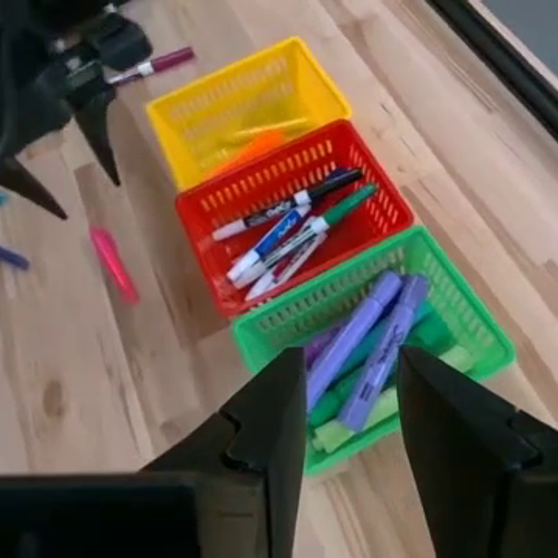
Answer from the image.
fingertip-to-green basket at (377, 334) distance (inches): 9.9
